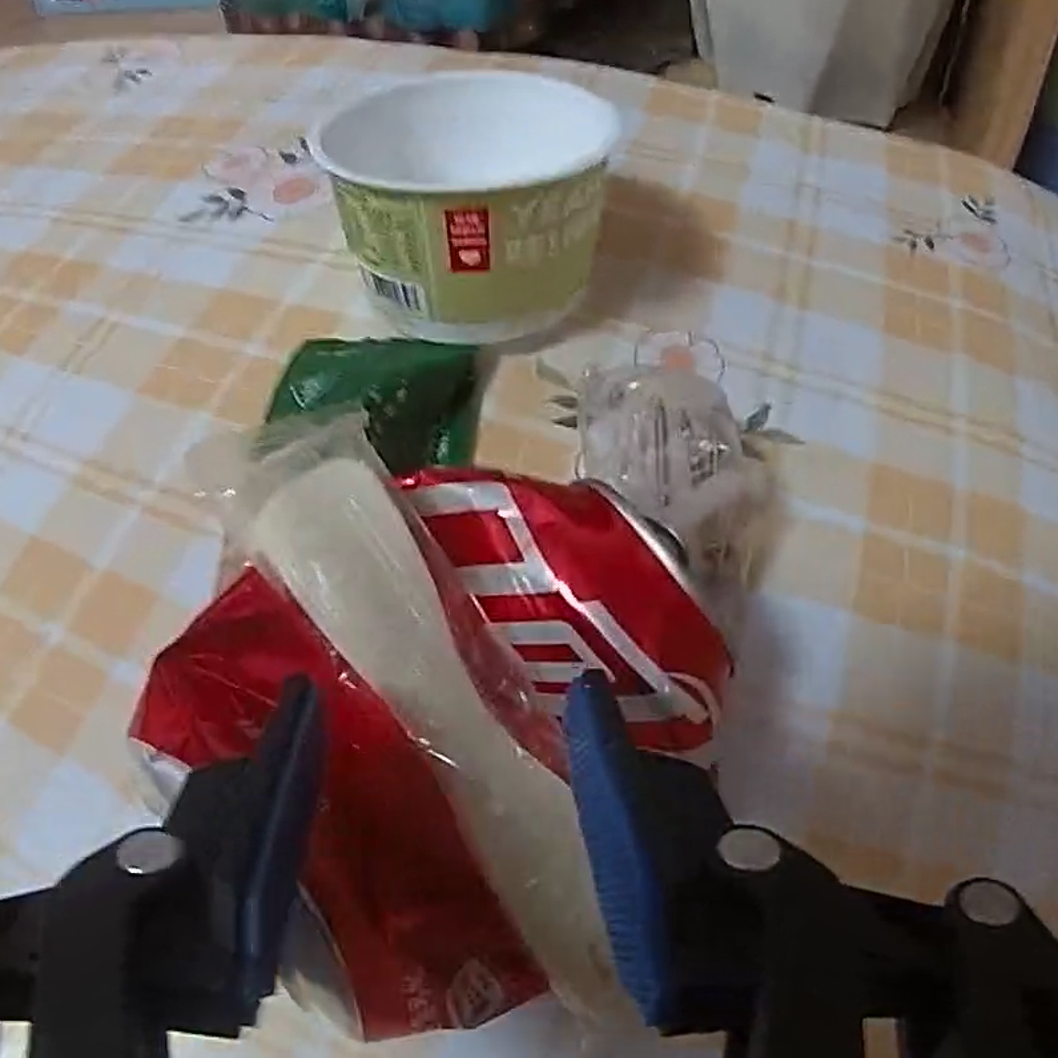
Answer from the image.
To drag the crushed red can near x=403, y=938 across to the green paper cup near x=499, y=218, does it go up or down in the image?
up
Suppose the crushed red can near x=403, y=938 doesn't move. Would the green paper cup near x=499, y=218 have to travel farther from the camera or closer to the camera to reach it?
closer
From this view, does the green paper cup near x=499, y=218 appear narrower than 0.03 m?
No.
